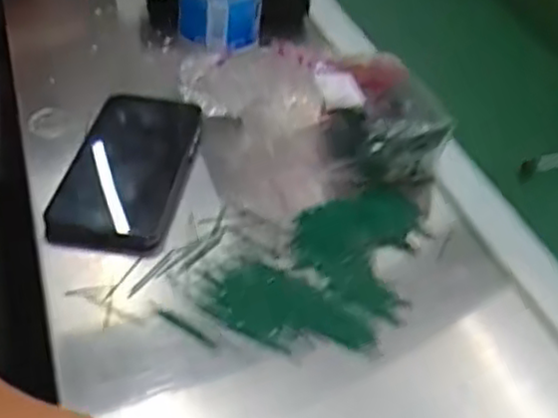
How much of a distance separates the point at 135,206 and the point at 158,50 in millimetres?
227

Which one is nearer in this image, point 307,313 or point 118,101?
point 307,313

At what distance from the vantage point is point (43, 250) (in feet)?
1.619

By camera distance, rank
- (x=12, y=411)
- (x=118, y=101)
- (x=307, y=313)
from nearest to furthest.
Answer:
(x=12, y=411) → (x=307, y=313) → (x=118, y=101)

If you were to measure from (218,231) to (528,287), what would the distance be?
0.688 feet

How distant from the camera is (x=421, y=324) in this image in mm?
469

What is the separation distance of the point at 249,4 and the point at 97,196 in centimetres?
19.0

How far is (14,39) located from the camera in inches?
32.28

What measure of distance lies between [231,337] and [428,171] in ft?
0.717

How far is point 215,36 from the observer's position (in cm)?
56.8

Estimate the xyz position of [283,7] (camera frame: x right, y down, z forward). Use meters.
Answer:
(0.005, -0.213, 0.760)

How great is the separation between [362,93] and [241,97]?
0.133 metres

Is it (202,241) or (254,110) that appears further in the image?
(254,110)

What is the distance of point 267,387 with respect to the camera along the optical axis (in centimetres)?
48.4

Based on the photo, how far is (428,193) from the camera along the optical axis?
56.9 centimetres

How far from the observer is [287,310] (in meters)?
0.442

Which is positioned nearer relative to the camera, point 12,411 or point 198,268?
point 12,411

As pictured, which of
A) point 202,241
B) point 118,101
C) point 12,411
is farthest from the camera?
point 118,101

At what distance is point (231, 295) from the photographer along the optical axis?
45.2cm

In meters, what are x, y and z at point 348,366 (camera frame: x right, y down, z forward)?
(0.046, 0.105, 0.473)

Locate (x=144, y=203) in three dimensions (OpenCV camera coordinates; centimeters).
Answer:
(-9.4, -0.4, 50.4)

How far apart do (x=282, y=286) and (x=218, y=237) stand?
0.211ft

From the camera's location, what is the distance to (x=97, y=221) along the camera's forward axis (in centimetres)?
47.8
